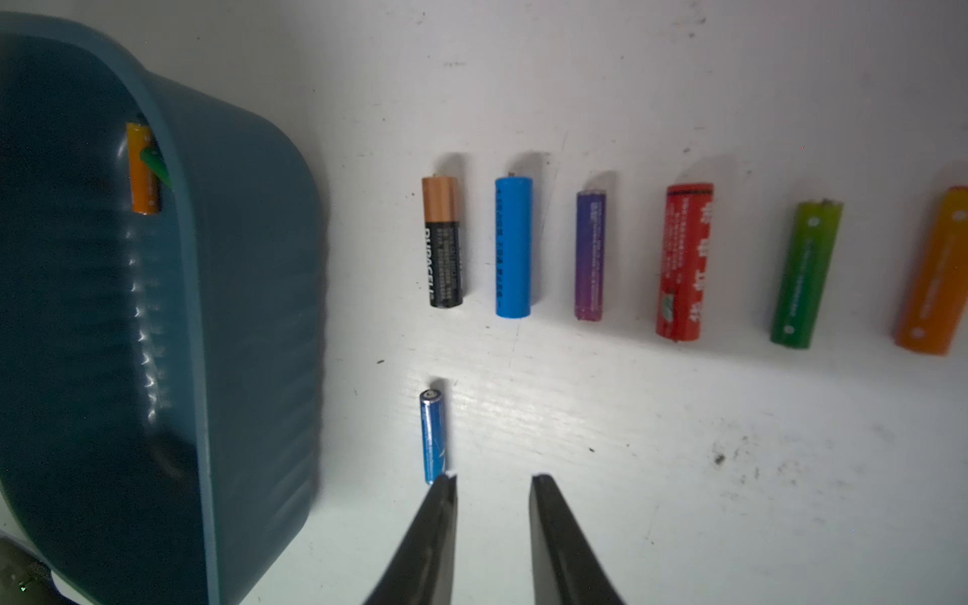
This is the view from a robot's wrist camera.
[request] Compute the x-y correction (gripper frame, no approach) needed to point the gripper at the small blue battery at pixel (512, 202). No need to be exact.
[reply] 1 centimetre right, 6 centimetres up
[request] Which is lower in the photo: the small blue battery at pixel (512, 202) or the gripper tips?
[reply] the gripper tips
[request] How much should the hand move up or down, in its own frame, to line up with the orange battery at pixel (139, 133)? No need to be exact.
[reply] 8 centimetres up
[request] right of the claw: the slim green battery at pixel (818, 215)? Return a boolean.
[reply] true
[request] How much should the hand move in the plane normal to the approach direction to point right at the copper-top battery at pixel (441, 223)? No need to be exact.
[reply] 2 centimetres left, 5 centimetres up
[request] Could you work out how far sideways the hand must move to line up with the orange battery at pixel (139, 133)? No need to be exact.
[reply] 17 centimetres left
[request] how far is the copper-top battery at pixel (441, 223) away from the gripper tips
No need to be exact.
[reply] 9 centimetres
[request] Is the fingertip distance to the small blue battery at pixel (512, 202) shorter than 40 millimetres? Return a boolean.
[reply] false
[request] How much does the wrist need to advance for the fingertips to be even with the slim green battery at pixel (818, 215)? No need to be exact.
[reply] 4 centimetres
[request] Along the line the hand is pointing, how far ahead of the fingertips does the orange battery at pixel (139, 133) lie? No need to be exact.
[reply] 12 centimetres
